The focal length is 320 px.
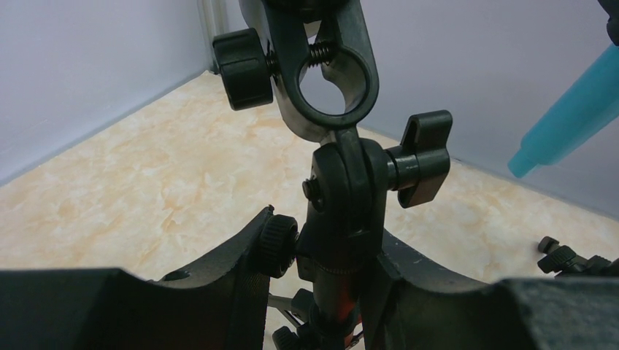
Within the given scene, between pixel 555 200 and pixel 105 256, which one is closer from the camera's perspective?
pixel 105 256

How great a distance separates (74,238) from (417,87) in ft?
1.348

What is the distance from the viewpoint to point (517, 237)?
0.305 metres

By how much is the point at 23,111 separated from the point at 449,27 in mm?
478

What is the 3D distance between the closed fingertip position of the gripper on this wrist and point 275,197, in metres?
0.181

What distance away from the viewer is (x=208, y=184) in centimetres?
33.6

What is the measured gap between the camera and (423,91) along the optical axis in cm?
40.9

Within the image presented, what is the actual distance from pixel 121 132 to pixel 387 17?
0.356 meters

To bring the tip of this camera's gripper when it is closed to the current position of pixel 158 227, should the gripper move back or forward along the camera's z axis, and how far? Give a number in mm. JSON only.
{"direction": "forward", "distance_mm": 144}

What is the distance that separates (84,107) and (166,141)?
117mm

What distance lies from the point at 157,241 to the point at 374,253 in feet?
0.822

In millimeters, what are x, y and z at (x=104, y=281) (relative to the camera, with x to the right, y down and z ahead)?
(-22, 11, 33)

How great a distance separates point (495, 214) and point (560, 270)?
0.445 feet

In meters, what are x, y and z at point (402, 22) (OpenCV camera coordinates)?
(0.105, -0.183, 0.375)

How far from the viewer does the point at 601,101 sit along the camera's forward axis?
7.58 inches

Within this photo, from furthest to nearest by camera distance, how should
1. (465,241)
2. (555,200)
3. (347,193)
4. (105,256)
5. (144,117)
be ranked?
(144,117), (555,200), (465,241), (105,256), (347,193)

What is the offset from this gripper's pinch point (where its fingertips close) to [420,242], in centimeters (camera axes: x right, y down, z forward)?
(9.9, 4.4, 14.7)

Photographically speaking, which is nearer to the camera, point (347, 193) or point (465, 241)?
point (347, 193)

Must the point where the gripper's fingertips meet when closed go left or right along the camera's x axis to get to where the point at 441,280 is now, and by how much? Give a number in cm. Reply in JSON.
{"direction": "right", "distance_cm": 2.6}

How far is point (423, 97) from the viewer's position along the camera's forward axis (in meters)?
0.413

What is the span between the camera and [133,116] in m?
0.413

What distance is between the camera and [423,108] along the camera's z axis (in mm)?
419

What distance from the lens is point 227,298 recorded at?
0.061m

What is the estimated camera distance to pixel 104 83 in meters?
0.401

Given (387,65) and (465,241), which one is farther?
(387,65)

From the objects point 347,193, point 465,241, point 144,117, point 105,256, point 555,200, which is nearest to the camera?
point 347,193

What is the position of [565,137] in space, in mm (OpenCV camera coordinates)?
(180, -27, 223)
